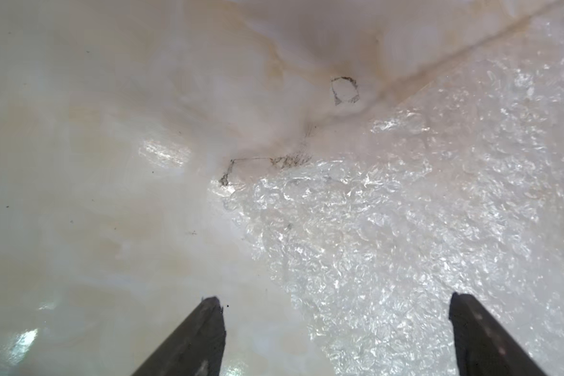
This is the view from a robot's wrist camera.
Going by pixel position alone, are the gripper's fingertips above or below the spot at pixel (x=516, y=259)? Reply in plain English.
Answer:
The gripper's fingertips appear below the spot at pixel (x=516, y=259) in the photo.
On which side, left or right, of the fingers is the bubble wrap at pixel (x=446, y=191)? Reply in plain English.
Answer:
In this image, the bubble wrap at pixel (x=446, y=191) sits on the gripper's right.
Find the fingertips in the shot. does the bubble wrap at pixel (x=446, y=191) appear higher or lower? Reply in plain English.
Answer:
The bubble wrap at pixel (x=446, y=191) is higher in the shot.
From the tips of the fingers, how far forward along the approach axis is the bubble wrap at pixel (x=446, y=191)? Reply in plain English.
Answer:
To be level with the bubble wrap at pixel (x=446, y=191), the gripper must still advance 7.5 centimeters.
